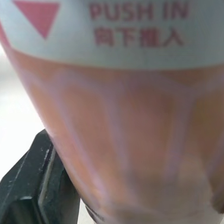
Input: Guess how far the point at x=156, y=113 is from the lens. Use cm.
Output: Somewhere near 4.6 cm.
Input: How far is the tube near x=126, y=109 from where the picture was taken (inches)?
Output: It's about 1.8 in away.
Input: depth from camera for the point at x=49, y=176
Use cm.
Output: The camera is 6.2 cm from the point at x=49, y=176.
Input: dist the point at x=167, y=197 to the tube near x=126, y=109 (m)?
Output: Approximately 0.024 m.
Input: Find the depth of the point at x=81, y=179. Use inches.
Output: About 2.4 in.
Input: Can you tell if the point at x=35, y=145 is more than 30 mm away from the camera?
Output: yes
